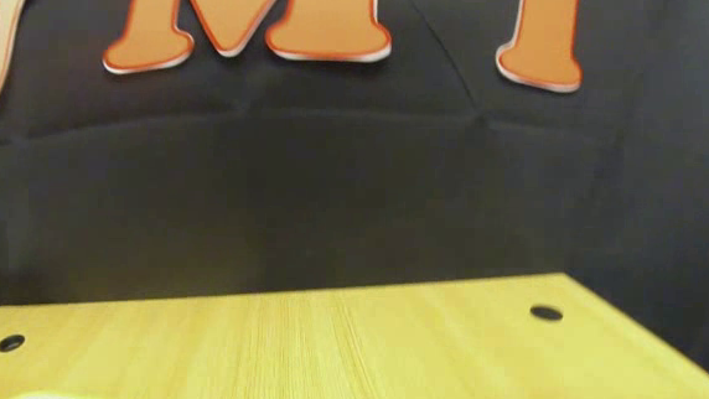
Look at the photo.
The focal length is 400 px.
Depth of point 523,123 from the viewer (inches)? The depth is 23.9 inches.
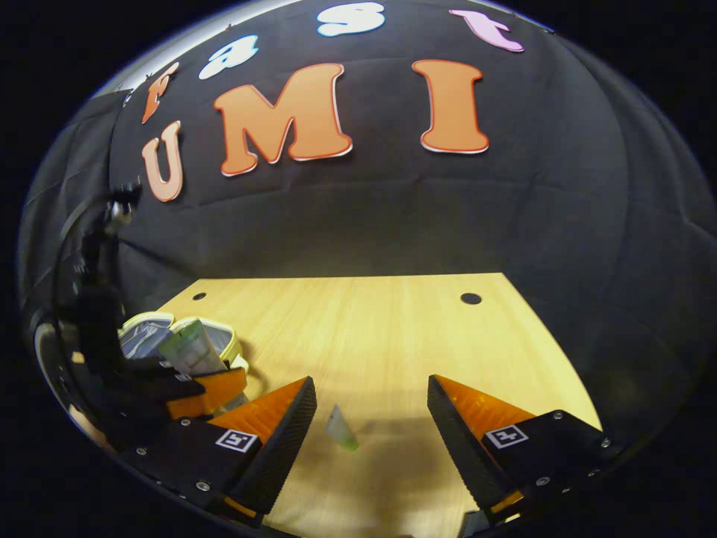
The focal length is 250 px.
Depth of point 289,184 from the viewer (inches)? The depth is 21.5 inches.
